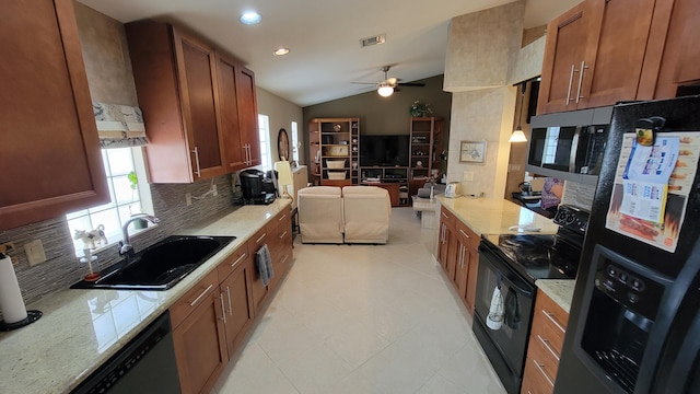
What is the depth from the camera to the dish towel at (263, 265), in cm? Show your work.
Edges: (260, 246), (268, 284)
Physical size parallel to the image plane ≈ 34.3 cm
Size in pixels = √((268 − 260)² + (284 − 246)²) = 39 px
Focal length ≈ 270 px
Depth = focal length × physical size ÷ size in pixels = 270 × 34.3 ÷ 39 = 237.5 cm
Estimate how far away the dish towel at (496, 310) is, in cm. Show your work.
Edges: (500, 288), (489, 328)
Physical size parallel to the image plane ≈ 26.9 cm
Size in pixels = √((500 − 489)² + (328 − 288)²) = 41 px
Depth = focal length × physical size ÷ size in pixels = 270 × 26.9 ÷ 41 = 177.1 cm
